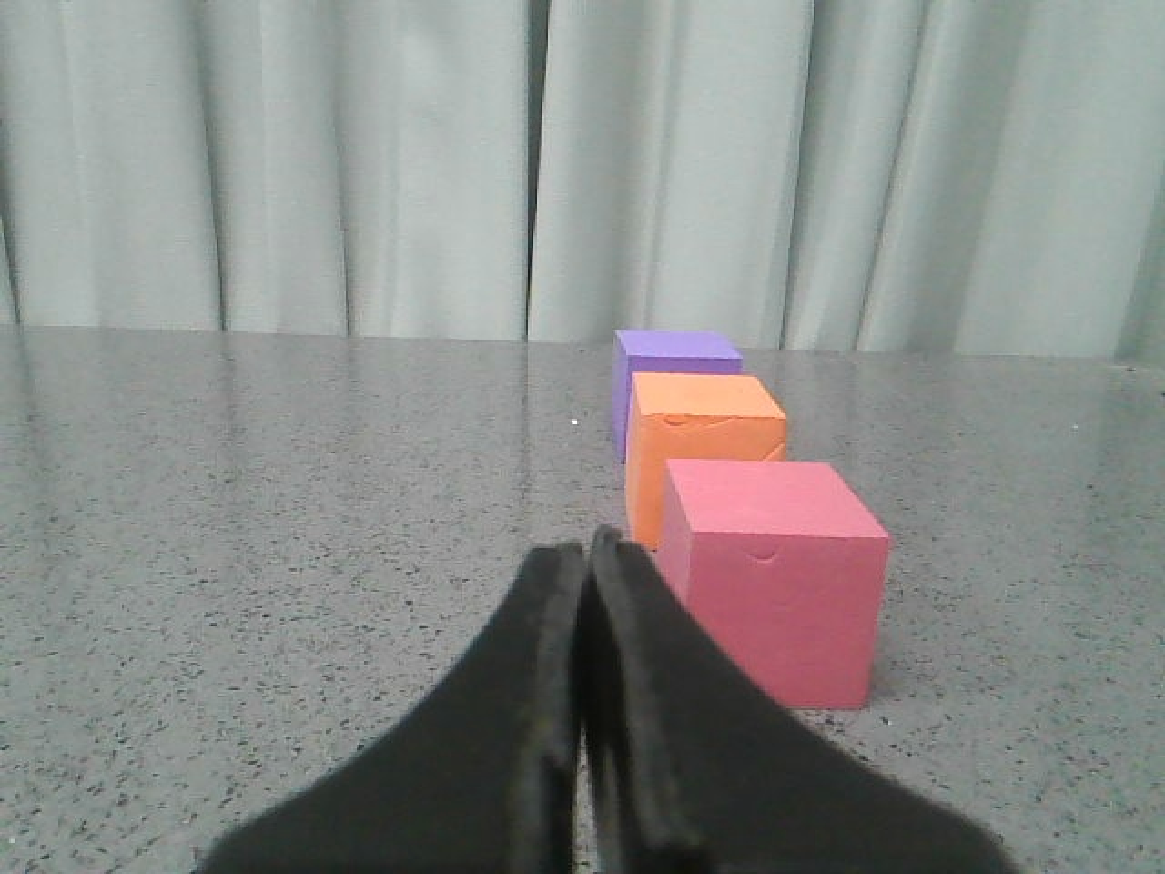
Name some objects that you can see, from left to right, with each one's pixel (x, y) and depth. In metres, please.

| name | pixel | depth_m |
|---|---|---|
| purple block | [636, 350] | 0.472 |
| orange block | [672, 416] | 0.363 |
| pink block | [783, 565] | 0.265 |
| white curtain | [940, 175] | 0.715 |

